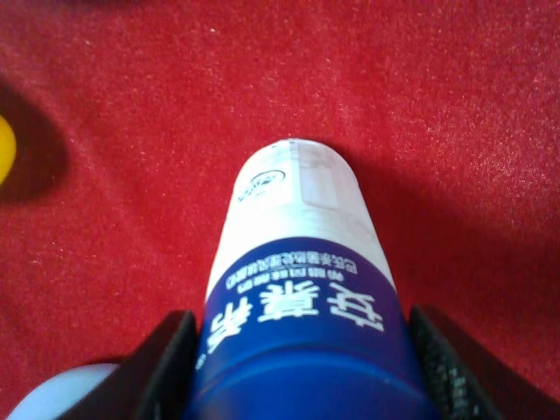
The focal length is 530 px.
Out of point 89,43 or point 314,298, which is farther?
point 89,43

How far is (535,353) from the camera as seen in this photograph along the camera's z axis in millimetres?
244

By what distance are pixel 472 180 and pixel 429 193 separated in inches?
0.71

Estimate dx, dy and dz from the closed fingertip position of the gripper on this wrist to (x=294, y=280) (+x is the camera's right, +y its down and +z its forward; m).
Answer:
(-0.002, -0.018, -0.023)

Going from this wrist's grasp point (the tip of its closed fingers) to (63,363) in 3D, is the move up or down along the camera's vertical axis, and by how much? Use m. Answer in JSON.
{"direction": "down", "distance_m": 0.043}

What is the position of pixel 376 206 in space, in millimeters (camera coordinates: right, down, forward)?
(42, -3, 223)

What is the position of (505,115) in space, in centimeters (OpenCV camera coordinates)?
(8.9, -3.8, 20.8)

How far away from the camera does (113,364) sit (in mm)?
252

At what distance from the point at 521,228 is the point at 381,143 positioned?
0.071m

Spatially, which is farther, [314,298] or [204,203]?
[204,203]

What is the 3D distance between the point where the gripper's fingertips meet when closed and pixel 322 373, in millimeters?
43

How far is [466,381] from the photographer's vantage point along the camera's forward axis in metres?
0.080

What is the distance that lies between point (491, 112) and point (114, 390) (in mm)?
181

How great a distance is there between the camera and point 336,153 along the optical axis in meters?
0.197

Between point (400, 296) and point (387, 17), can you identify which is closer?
point (387, 17)

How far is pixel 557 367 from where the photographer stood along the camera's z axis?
0.808 feet

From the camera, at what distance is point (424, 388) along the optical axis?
8.7 cm

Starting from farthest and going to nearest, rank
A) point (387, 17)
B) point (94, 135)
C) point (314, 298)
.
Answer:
point (94, 135)
point (387, 17)
point (314, 298)

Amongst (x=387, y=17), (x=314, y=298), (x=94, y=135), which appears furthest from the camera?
(x=94, y=135)

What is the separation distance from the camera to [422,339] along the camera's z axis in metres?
0.100

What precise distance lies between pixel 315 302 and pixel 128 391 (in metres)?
0.033

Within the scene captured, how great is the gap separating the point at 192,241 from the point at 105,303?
0.053 metres

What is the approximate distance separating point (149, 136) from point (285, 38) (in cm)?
6.8

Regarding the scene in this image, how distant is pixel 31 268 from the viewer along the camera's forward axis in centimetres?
24.3

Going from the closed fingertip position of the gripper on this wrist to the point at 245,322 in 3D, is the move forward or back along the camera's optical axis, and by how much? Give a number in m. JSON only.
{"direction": "back", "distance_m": 0.030}

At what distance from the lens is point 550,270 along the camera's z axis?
0.753ft

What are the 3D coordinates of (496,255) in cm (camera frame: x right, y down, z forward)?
(9.4, 1.8, 22.8)
